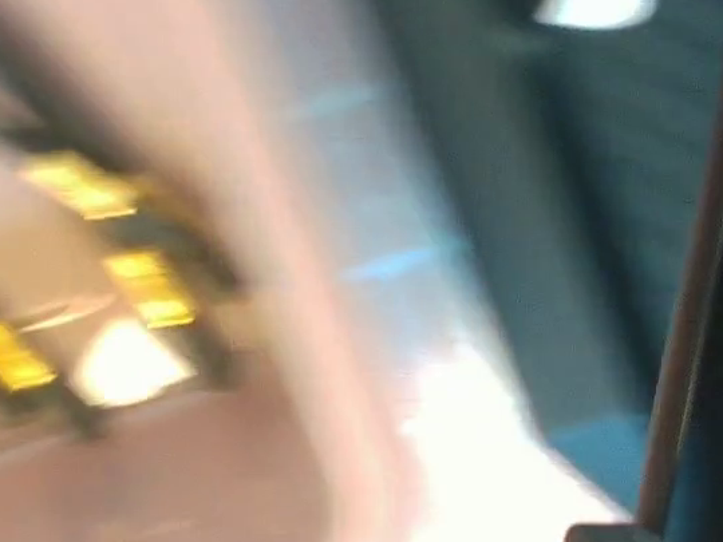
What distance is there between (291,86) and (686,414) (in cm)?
18.7

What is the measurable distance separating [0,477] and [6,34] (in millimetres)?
111

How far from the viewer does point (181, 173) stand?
29.2cm

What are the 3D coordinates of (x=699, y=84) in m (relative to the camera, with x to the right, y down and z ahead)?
(0.075, -0.041, 0.281)

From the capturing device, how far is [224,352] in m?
0.297

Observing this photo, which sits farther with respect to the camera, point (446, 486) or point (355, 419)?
point (446, 486)

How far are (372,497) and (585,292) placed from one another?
0.075 metres

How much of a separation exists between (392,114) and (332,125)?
0.014 meters

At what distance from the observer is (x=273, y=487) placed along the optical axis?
0.260m

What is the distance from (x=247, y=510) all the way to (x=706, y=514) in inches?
5.93

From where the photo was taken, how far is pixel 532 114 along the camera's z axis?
269 mm

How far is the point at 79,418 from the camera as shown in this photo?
0.991ft

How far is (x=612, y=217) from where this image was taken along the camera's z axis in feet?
0.921

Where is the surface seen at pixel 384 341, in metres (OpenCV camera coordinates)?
(0.006, 0.017, 0.297)

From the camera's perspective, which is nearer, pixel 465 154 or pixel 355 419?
pixel 355 419

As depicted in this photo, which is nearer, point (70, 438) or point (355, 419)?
point (355, 419)

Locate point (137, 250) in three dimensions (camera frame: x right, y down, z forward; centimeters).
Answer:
(-5.5, -0.5, 29.5)

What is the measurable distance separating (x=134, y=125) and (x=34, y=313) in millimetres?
54

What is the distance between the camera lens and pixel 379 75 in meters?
0.286

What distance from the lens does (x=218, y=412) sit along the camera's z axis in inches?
11.56

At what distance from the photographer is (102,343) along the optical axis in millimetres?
299
